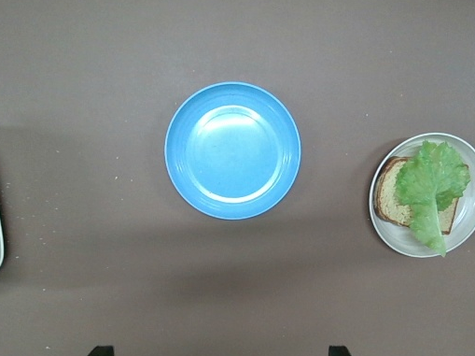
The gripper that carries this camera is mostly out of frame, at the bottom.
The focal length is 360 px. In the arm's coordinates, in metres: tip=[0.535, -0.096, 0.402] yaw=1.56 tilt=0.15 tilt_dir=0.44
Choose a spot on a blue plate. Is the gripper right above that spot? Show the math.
Blue plate: at (233, 141)
Going straight down, the gripper lands at: (221, 199)
Gap right in the image ≈ 0.020 m
Gap up in the image ≈ 0.085 m
Image right, in the arm's axes = (cos(yaw), sin(yaw)) = (cos(1.56), sin(1.56)) = (0.011, 1.000)
Image up, in the arm's axes = (-sin(yaw), cos(yaw)) = (-1.000, 0.011)
Move = gap right * image right + gap up * image up = 0.020 * (0.011, 1.000) + 0.085 * (-1.000, 0.011) = (-0.085, 0.021) m
New position = tip + move = (0.535, -0.096) + (-0.085, 0.021) = (0.450, -0.075) m
Length of the move = sqrt((-0.085)^2 + 0.021^2) = 0.088 m
Lined up (within 0.02 m)? 0.088 >= 0.02, so no
